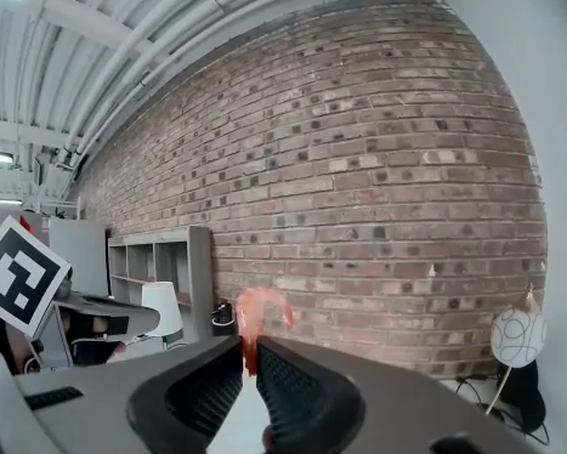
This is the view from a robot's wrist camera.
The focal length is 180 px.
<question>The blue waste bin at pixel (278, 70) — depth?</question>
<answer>The camera can't see the blue waste bin from here.</answer>
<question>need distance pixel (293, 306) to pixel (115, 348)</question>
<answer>59.3 centimeters.</answer>
